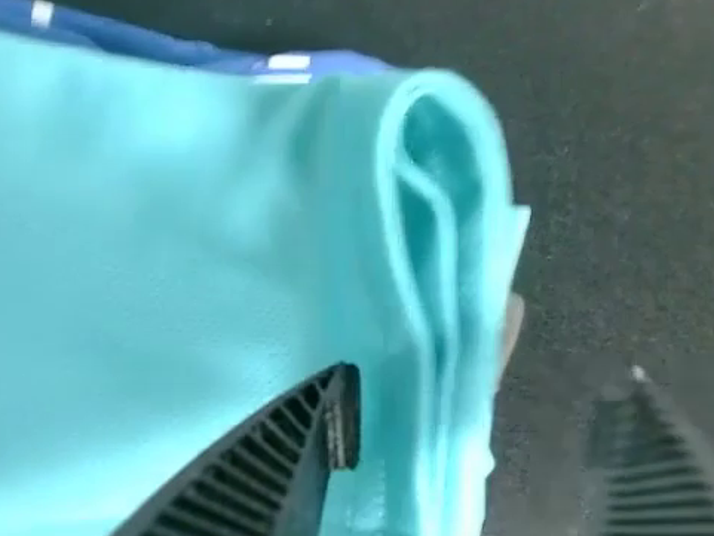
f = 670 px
(1) Could you estimate how far the surface at column 269, row 55 is from the camera? No need to be exact. Tell me briefly.
Solution: Somewhere near 24 centimeters.
(2) Depth comparison between the blue shirt at column 137, row 34 and the surface at column 653, row 187: which is farther? Answer in a sentence.
Solution: The surface at column 653, row 187 is further away.
(3) Is the surface at column 699, row 36 out past 20 centimeters from the camera?
Solution: Yes.
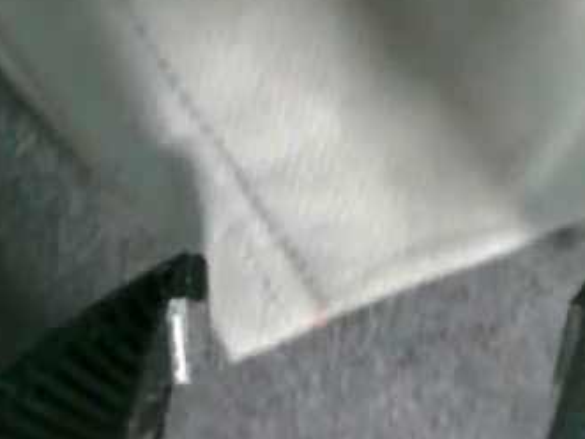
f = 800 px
(4) Could you estimate how far the surface at column 504, row 137 is from the camera? No need to be exact. Tell me briefly.
Solution: Somewhere near 13 centimeters.
(5) Depth comparison between the surface at column 405, row 415 and the surface at column 384, row 186: which is farther? Answer in a sentence.
Solution: The surface at column 405, row 415 is further away.
(6) Is the surface at column 52, row 4 out past 6 centimeters from the camera?
Solution: Yes.
